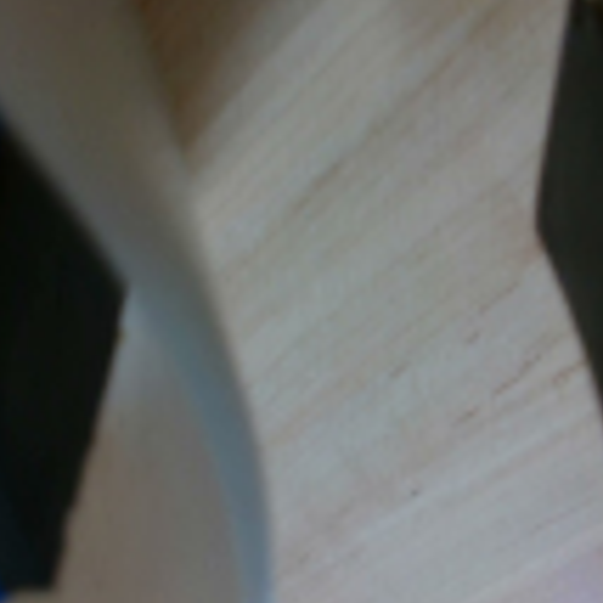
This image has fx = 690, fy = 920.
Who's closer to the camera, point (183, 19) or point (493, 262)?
point (183, 19)
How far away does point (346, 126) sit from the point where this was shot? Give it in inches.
3.5
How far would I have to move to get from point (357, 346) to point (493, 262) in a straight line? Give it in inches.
0.9
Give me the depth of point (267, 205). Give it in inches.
3.7
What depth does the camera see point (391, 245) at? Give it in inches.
4.0
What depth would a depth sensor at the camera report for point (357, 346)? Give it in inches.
4.4
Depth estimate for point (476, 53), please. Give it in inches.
3.4
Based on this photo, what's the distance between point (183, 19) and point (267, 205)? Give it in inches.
0.9
